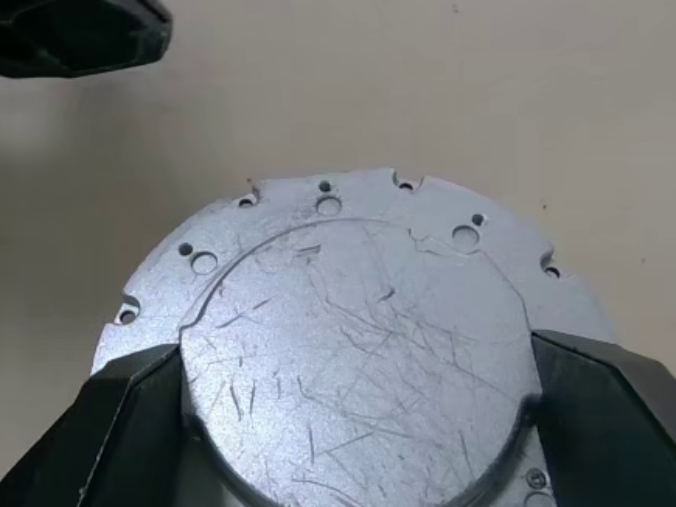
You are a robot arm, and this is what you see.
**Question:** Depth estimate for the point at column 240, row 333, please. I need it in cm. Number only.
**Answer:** 9.7

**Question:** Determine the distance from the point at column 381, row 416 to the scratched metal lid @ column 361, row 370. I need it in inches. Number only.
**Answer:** 0.3

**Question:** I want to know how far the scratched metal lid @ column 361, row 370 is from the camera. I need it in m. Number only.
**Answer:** 0.094

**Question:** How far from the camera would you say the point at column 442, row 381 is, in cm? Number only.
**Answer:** 9.4

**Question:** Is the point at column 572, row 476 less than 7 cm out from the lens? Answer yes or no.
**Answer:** no

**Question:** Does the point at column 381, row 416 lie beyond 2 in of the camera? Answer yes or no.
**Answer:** yes

